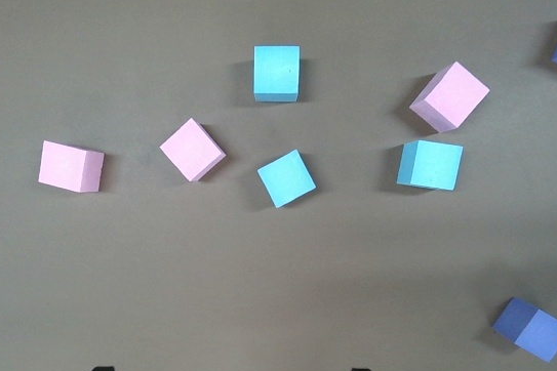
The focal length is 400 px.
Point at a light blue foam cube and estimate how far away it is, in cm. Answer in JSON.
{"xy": [287, 179], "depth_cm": 54.5}
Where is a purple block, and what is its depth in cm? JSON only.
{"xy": [68, 167], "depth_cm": 55.7}
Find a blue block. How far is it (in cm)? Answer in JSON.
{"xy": [276, 62], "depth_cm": 52.3}
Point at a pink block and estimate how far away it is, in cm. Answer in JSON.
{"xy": [451, 95], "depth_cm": 52.1}
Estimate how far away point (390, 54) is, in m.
0.57
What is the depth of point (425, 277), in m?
0.62
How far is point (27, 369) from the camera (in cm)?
67.2
